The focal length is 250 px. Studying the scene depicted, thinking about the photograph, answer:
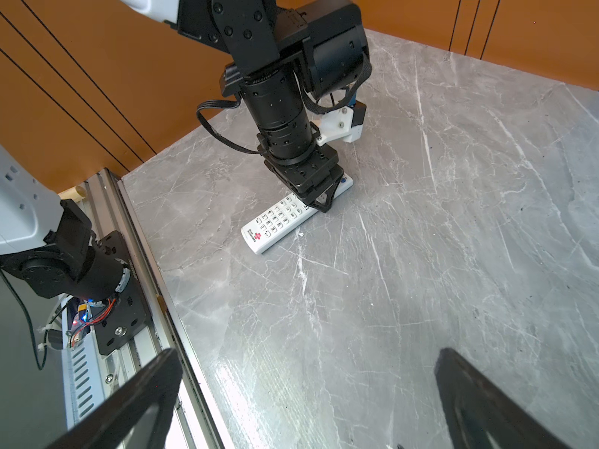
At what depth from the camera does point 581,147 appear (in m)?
0.339

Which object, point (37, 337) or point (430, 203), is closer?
point (430, 203)

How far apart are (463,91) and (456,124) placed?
9.4 centimetres

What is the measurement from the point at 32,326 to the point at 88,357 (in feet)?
0.429

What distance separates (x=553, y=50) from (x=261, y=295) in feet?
2.064

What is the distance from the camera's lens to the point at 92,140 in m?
0.554

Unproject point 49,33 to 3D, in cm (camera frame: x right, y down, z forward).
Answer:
(-41.6, -30.0, 43.4)

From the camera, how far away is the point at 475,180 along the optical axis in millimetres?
354

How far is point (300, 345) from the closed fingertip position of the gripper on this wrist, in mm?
222

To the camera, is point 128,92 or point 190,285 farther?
point 128,92

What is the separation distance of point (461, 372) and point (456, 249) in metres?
0.273

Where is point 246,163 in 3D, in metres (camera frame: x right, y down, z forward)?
(-0.101, -0.111, 0.491)

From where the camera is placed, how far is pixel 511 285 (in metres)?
0.276

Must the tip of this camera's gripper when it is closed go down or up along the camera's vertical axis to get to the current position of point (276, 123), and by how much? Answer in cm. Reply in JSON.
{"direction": "up", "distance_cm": 14.4}

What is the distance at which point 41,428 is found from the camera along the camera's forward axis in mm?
329

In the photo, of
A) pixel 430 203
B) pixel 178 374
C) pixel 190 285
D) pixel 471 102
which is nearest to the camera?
pixel 178 374

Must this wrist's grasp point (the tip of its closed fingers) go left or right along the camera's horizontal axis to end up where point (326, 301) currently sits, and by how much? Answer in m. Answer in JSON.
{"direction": "right", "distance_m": 0.031}

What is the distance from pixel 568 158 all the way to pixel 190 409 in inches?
22.80

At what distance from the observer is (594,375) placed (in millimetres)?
223

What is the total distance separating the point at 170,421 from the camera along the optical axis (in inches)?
3.54

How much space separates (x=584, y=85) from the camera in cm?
40.7

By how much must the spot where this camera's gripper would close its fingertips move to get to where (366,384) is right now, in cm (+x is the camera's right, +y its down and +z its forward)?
(6.7, 10.9, 16.9)

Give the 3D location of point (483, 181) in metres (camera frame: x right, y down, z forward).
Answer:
(0.266, -0.058, 0.350)

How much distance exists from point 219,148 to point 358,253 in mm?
367

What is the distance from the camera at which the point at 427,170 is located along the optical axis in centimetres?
38.2

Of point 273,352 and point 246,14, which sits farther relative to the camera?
point 273,352

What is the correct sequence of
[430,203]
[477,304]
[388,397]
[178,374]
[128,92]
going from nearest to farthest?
[178,374]
[388,397]
[477,304]
[430,203]
[128,92]
